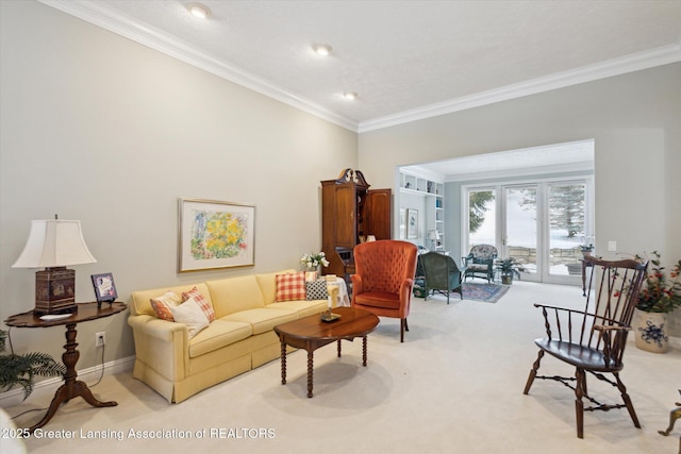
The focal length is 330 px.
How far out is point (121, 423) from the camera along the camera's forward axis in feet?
7.43

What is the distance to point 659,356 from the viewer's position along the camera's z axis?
3.35 meters

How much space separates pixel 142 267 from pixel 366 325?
2253mm

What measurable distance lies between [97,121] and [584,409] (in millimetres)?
4446

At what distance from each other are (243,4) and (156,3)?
2.47 ft

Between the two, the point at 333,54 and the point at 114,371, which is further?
the point at 333,54

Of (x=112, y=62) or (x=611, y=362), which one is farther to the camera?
(x=112, y=62)

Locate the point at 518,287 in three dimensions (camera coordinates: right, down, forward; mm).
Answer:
(4052, 1379, 7422)

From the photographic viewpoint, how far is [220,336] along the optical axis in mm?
2807

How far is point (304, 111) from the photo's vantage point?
16.5ft

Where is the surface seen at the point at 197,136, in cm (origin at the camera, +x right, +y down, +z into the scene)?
(-160, -101, 365)

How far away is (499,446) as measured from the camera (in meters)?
2.01

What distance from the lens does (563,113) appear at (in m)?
4.24

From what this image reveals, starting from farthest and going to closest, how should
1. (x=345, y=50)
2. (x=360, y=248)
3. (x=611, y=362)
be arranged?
(x=360, y=248), (x=345, y=50), (x=611, y=362)

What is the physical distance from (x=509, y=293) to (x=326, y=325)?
209 inches

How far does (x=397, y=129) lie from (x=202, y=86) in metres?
3.24

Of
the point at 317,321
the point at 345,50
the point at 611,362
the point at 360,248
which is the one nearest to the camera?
the point at 611,362

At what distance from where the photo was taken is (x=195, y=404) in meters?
2.50

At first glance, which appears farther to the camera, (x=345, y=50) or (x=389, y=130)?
(x=389, y=130)

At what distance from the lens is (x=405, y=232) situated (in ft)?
26.8

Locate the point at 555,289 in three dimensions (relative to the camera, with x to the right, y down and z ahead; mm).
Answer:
(4742, 1382, 7184)

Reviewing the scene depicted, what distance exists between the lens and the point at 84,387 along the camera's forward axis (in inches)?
96.3

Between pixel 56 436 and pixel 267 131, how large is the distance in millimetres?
3644
